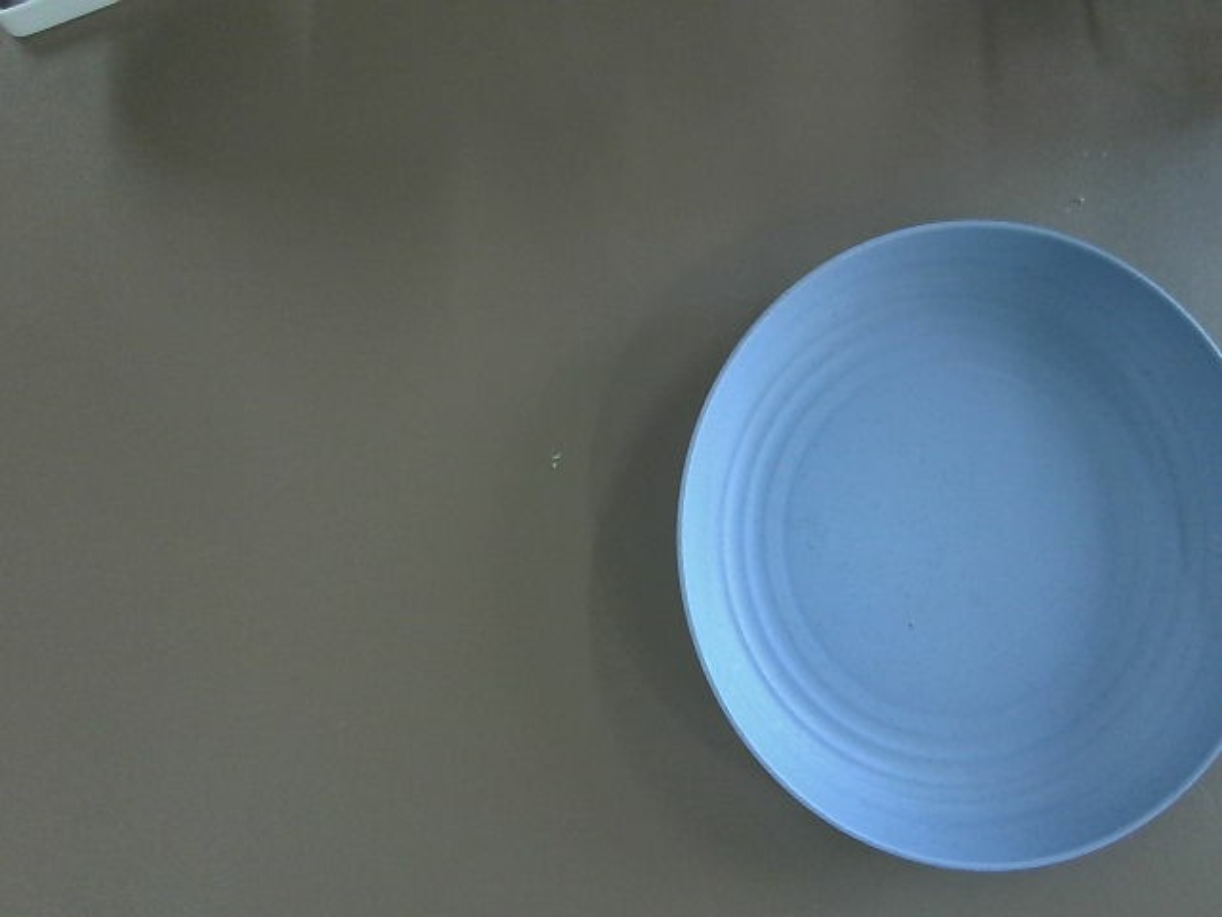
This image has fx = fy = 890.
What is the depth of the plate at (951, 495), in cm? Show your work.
Real size ≈ 22.3 cm
Opposite edges: (949, 224), (949, 866)
Apparent size = 866 - 224 = 642 px
Distance from the camera = focal length · real size / apparent size = 890 · 22.3 / 642 = 30.9 cm
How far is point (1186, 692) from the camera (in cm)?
32.7
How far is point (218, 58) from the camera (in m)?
0.314
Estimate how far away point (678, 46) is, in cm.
33.6
